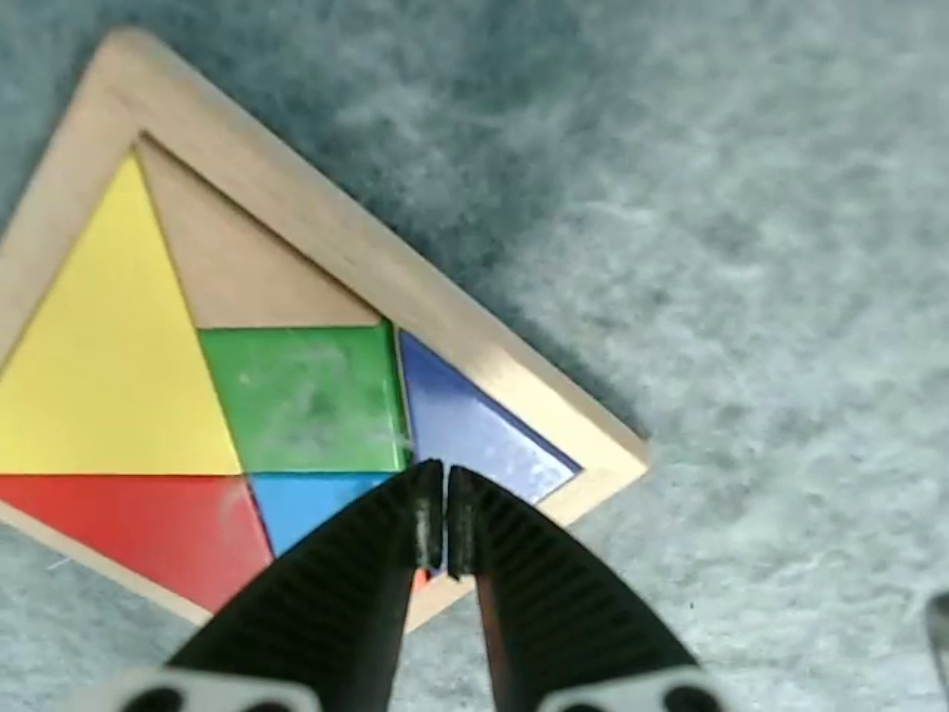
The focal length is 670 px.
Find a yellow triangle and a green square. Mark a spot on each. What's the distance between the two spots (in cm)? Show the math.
Yellow triangle: at (107, 389), depth ≈ 13.4 cm
Green square: at (312, 396), depth ≈ 13.4 cm
Difference across the image ≈ 4.0 cm
Depth difference = 13.4 - 13.4 = 0.0 cm
Straight-line distance = √(difference across the image² + depth difference²) = √(4.0² + 0.0²) = 4.0 cm
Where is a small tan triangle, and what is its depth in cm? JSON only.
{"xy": [245, 281], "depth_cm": 12.2}
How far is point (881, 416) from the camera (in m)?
0.137
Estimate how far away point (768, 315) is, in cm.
12.6
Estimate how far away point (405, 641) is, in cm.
19.1
